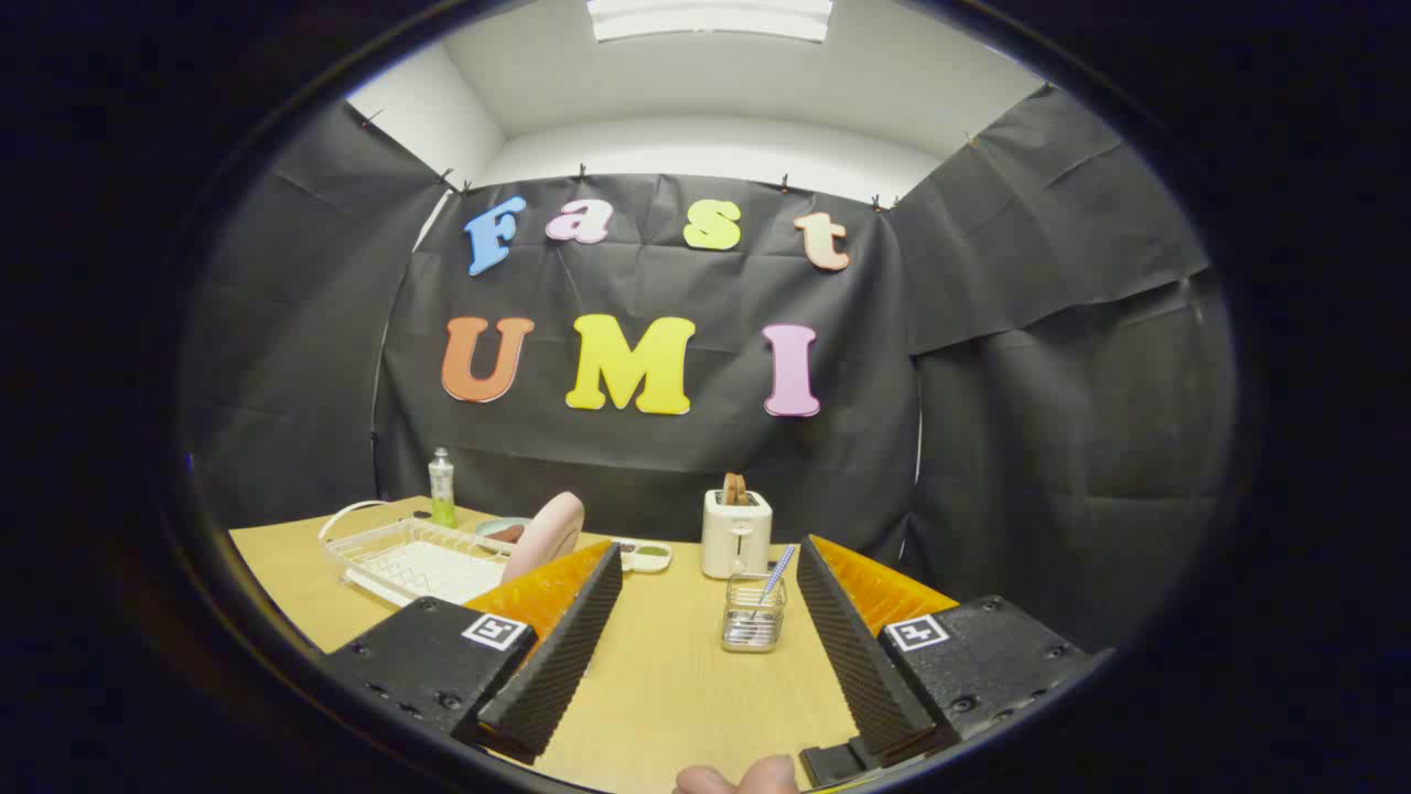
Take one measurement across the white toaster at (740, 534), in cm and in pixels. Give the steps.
Actual size ≈ 12.1 cm
Endpoints: (702, 533), (770, 536)
Apparent size = sqrt((770 - 702)^2 + (536 - 533)^2) = 68 px
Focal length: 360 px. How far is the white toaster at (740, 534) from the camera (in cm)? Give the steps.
Distance from the camera = focal length * actual size / apparent size = 360 * 12.1 / 68 = 64.1 cm
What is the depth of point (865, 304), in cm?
106.4
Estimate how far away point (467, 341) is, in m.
0.900
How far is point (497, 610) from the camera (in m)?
0.074
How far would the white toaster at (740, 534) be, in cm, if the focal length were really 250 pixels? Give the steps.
Distance from the camera = focal length * actual size / apparent size = 250 * 12.1 / 68 = 44.5 cm
